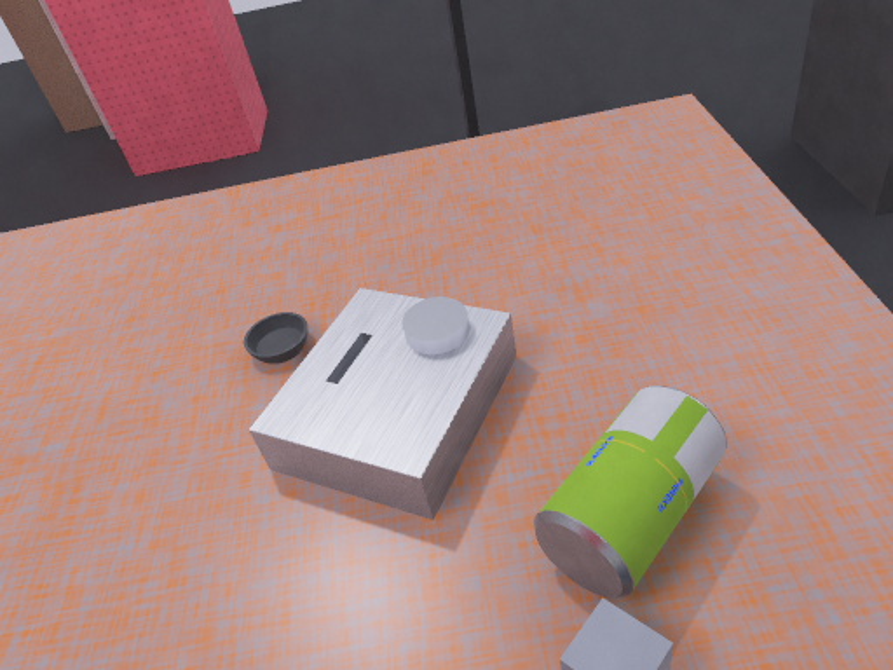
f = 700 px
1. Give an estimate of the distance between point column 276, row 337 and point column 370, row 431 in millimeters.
201
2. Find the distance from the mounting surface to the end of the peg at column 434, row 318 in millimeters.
14
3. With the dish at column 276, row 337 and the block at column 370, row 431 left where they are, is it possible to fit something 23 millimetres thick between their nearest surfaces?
yes
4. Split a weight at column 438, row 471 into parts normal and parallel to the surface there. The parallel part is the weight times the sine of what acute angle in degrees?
90
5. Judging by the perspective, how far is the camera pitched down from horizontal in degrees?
41
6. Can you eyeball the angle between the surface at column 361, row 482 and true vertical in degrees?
0
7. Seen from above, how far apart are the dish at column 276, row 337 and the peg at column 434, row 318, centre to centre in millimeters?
163
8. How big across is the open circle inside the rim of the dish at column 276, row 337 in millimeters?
53
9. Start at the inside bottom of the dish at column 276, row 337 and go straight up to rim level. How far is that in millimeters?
12
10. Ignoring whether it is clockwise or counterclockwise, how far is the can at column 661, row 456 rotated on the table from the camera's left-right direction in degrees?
49
